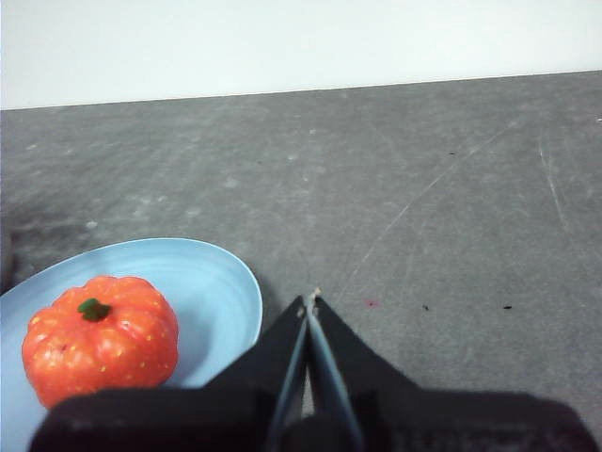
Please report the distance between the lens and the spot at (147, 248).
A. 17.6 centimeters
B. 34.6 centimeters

B. 34.6 centimeters

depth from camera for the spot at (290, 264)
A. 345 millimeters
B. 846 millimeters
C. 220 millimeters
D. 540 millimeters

A. 345 millimeters

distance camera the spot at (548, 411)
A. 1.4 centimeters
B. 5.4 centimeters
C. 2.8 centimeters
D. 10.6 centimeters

B. 5.4 centimeters

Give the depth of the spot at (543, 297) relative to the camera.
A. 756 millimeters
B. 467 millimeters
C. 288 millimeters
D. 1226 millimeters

C. 288 millimeters

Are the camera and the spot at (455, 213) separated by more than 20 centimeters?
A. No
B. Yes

B. Yes

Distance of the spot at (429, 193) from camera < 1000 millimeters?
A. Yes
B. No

A. Yes

